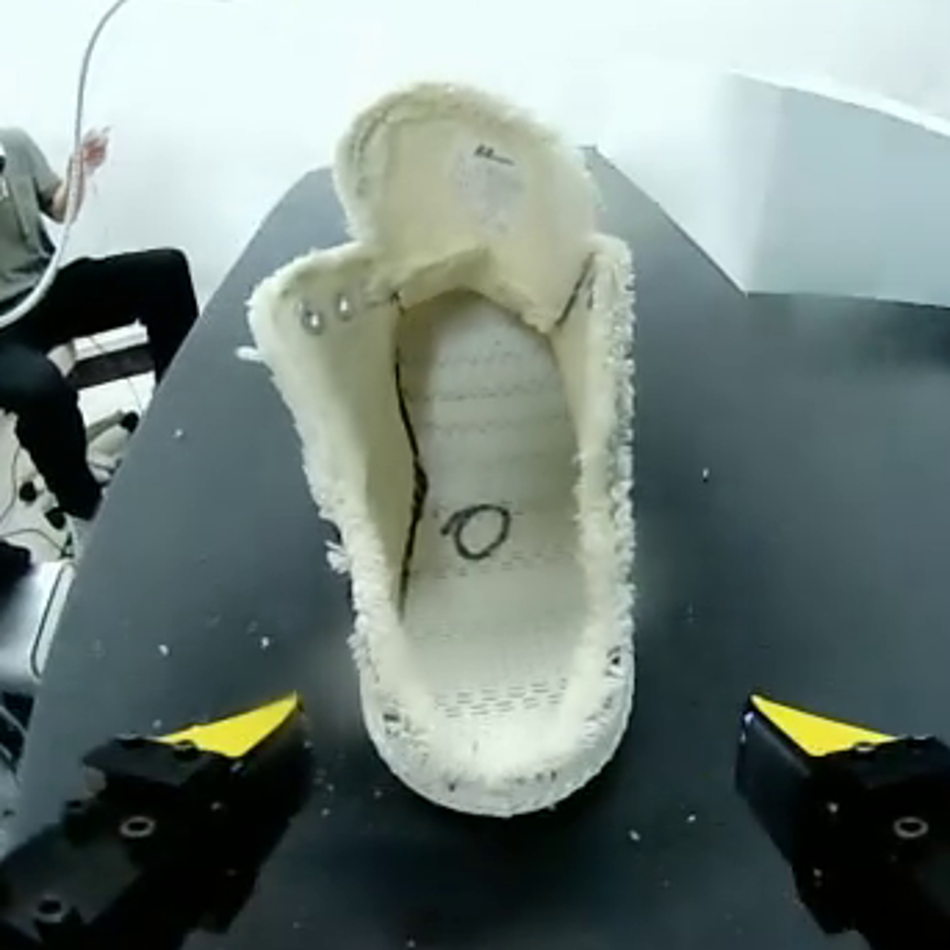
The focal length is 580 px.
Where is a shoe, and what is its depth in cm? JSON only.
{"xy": [475, 486], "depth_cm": 21.4}
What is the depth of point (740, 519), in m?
0.22
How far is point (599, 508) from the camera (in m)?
0.14
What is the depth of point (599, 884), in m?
0.13
